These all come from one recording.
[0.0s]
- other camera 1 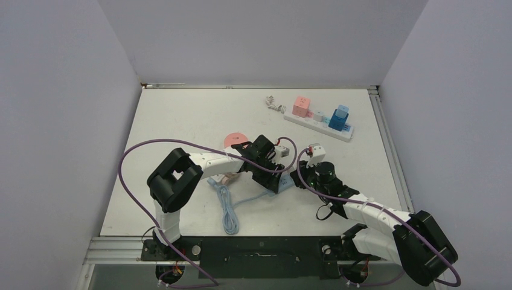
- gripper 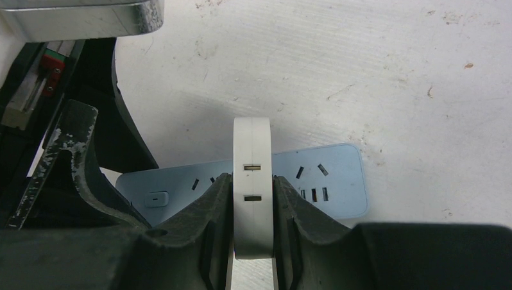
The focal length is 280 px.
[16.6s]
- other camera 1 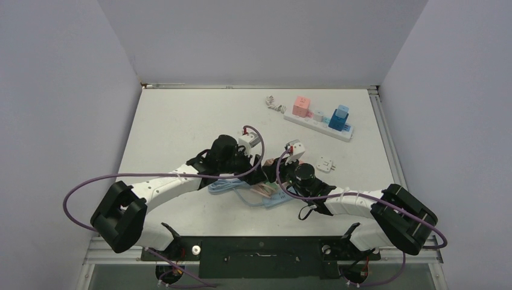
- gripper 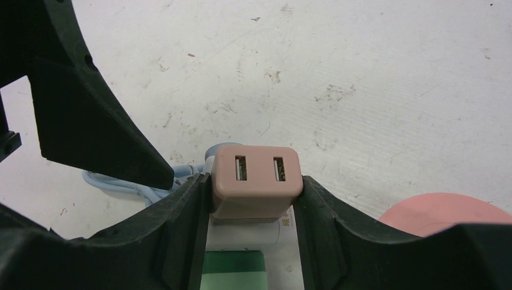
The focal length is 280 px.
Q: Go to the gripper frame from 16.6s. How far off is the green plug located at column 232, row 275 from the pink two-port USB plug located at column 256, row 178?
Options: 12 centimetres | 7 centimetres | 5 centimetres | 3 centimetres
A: 7 centimetres
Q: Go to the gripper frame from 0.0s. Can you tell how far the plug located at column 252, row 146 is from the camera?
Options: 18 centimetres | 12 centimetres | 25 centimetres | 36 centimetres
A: 12 centimetres
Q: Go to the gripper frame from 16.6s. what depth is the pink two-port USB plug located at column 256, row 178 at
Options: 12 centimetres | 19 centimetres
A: 12 centimetres
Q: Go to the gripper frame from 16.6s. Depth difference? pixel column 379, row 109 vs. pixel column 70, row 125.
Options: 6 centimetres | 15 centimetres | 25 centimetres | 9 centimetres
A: 9 centimetres
